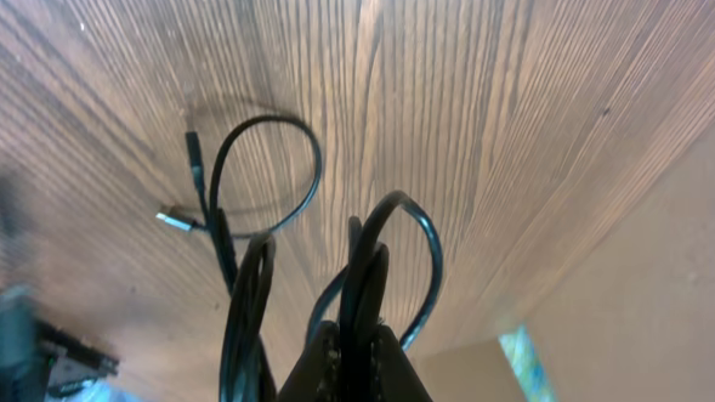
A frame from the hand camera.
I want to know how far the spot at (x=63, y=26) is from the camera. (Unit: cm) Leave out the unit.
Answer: 20.2
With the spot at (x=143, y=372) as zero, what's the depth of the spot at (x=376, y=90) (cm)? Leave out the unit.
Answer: -32.8
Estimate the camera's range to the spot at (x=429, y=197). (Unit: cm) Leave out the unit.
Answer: 40.5
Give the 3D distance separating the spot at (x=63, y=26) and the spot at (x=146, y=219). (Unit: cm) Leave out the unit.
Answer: 17.1
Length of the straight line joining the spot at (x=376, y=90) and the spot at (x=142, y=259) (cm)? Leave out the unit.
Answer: 27.4
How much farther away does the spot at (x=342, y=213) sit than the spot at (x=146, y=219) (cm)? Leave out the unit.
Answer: 5.9
